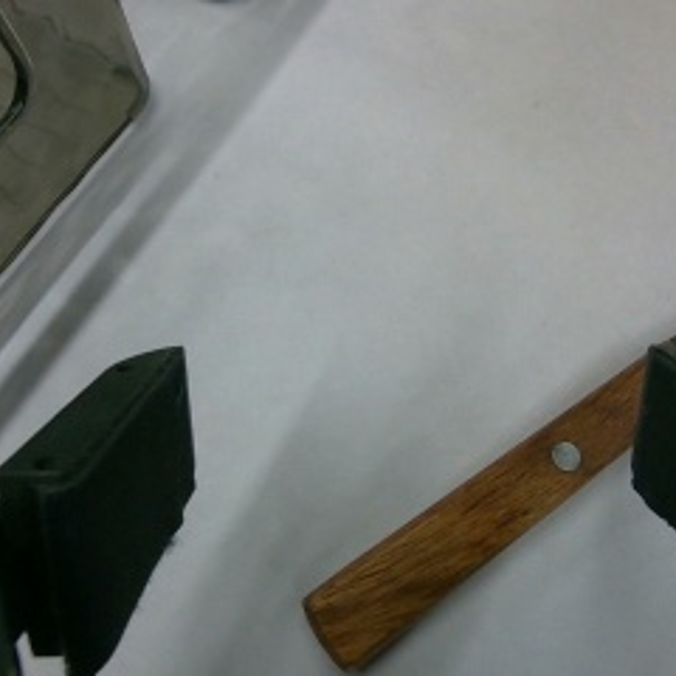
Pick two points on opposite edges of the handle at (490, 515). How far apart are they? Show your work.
Actual size ≈ 1.4 cm
Edge pixels: (466, 483), (510, 541)
Apparent size = √((510 - 466)² + (541 - 483)²) = 73 px
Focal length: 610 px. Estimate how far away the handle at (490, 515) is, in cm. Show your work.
Distance = focal length × actual size / apparent size = 610 × 1.4 / 73 = 11.7 cm
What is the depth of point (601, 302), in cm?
15.3
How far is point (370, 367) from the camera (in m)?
0.144
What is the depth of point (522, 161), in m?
0.167
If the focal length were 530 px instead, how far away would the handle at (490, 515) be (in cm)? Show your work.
Distance = focal length × actual size / apparent size = 530 × 1.4 / 73 = 10.2 cm
